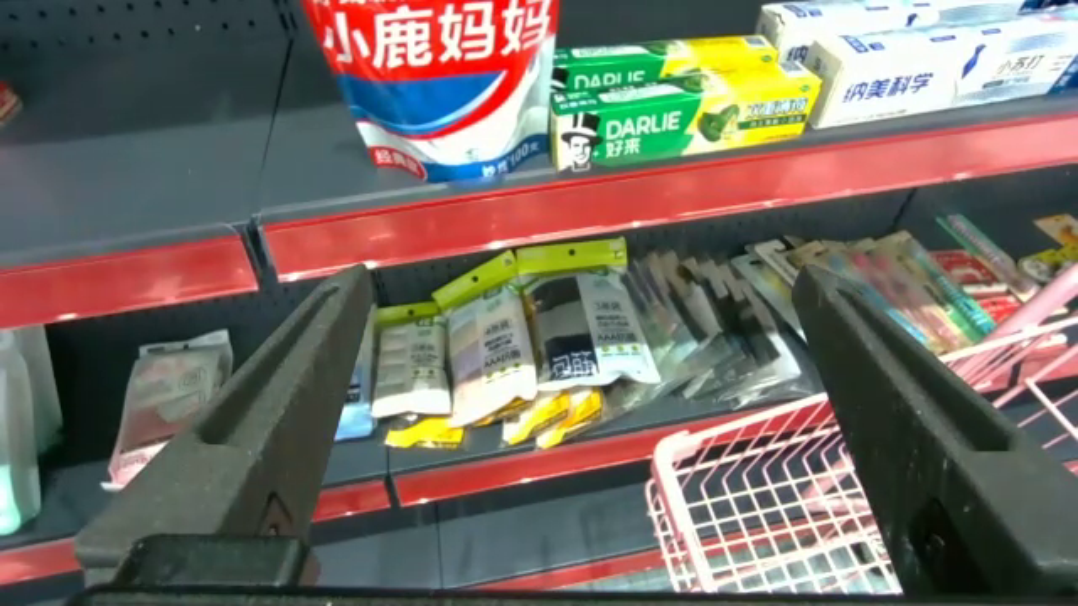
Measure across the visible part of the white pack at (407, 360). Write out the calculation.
Physical size: about 8.2 cm
Opposite edges: (378, 362), (444, 358)
Size in pixels = sqrt((444 - 378)^2 + (362 - 358)^2) = 66 px
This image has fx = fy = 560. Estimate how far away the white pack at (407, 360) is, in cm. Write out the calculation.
Depth = focal length * physical size / size in pixels = 560 * 8.2 / 66 = 69.6 cm
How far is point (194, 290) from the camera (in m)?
0.361
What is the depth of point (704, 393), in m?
0.678
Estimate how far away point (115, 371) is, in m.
0.761
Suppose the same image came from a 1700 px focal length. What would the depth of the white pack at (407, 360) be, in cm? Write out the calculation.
Depth = focal length * physical size / size in pixels = 1700 * 8.2 / 66 = 211.2 cm
